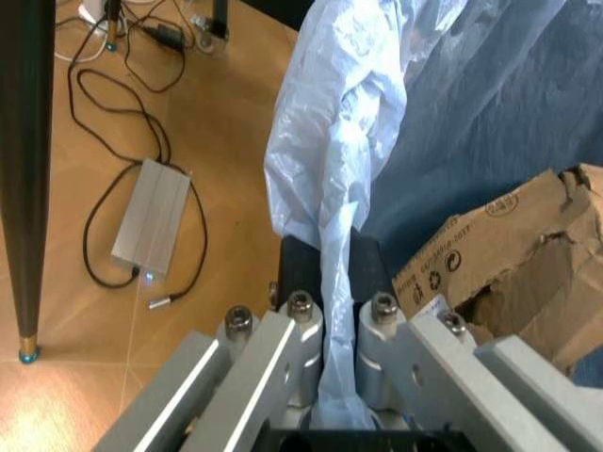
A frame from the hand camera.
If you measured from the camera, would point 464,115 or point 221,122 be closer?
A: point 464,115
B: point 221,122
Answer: A: point 464,115
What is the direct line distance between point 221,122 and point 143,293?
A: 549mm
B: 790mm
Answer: A: 549mm
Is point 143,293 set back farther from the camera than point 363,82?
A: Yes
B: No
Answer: A: Yes
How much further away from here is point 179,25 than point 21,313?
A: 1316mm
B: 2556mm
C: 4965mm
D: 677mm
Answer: D: 677mm
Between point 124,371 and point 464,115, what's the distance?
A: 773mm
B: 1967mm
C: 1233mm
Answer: A: 773mm
